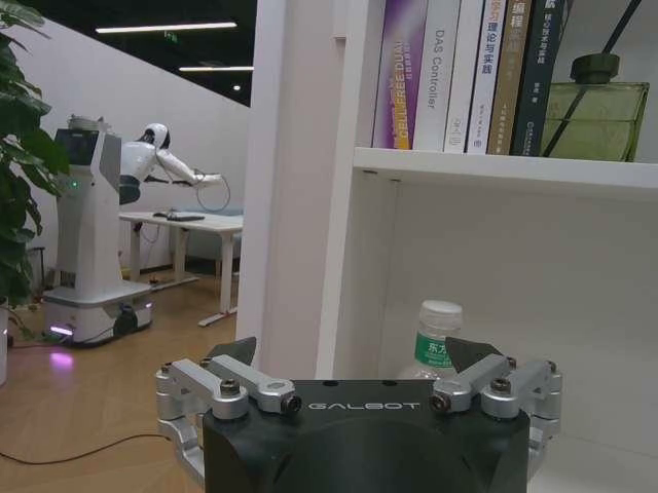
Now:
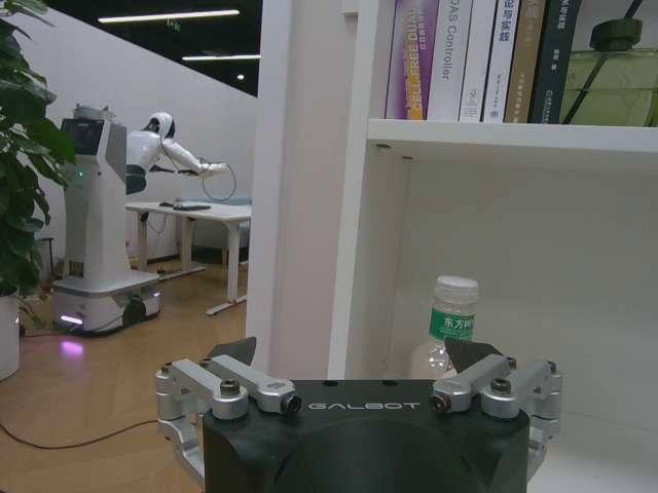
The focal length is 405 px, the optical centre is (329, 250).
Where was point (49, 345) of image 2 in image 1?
[38, 357]
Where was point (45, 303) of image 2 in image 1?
[35, 314]
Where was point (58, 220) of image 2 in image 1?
[49, 230]
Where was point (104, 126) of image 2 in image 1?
[98, 137]
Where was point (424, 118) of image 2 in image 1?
[409, 146]
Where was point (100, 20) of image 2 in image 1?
[97, 30]
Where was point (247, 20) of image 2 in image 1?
[243, 31]
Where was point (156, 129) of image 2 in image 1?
[151, 140]
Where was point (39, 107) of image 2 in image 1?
[33, 118]
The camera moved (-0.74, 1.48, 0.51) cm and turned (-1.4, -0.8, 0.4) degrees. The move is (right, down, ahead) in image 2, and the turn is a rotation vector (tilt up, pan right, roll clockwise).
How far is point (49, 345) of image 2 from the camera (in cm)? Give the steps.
Same point in image 1: (38, 357)
Lens distortion: small
Without the rotation = (38, 357) rotated by (1.4, 0.8, -0.4) degrees = (49, 347)
Shift in y = 347 - 345 = 2 px, too small to triangulate
Estimated depth: about 222.9 cm
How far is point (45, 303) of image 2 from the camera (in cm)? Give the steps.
Same point in image 1: (35, 314)
Lens distortion: small
Without the rotation = (35, 314) rotated by (1.4, 0.8, -0.4) degrees = (45, 305)
Shift in y = 305 - 303 = 2 px, too small to triangulate
Estimated depth: about 283.6 cm
